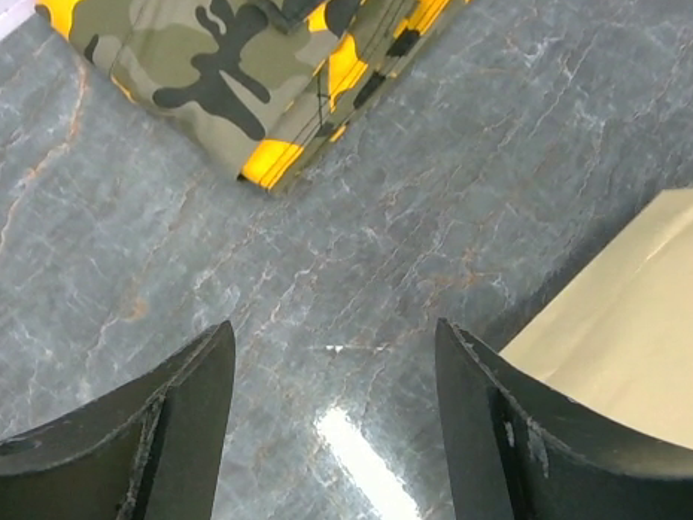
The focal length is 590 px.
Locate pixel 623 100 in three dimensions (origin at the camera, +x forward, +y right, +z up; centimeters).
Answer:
(44.2, 20.9, 12.1)

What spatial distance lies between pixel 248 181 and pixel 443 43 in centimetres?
18.8

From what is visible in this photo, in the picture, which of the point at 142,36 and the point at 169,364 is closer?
the point at 169,364

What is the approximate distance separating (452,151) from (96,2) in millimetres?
300

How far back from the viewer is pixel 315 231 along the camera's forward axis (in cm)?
45.2

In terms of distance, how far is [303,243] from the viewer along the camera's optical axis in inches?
17.80

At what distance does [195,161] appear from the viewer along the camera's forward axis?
0.47m

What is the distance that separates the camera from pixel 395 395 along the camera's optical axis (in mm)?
433

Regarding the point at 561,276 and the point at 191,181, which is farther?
the point at 191,181

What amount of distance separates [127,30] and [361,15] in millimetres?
179

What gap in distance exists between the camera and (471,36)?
45.8cm

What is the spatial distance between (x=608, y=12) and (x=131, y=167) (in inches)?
15.55

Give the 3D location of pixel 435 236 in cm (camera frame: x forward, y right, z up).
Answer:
(44.3, 6.7, 1.8)

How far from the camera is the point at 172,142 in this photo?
1.546 feet

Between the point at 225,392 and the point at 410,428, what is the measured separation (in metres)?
0.32

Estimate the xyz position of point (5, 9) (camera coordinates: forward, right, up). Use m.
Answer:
(0.489, -0.290, 0.213)

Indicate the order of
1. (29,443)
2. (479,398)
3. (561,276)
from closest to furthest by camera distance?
1. (29,443)
2. (479,398)
3. (561,276)

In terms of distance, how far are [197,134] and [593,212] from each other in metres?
0.30

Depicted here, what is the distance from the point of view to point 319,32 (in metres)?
0.43

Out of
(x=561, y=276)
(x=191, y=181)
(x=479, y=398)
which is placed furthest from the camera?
(x=191, y=181)

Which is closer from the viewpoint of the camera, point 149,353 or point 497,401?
point 497,401

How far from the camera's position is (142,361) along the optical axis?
454mm

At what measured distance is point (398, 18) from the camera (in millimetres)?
424
